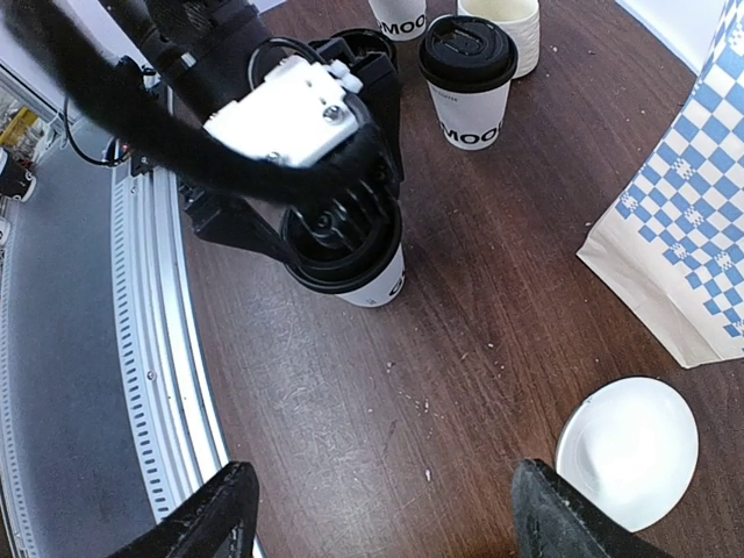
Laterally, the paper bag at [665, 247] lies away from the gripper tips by 188 millimetres right.
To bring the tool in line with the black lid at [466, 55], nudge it right.
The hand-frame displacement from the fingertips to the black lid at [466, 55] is 70 millimetres right, 139 millimetres up and 269 millimetres forward.
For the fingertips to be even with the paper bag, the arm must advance 141 millimetres.
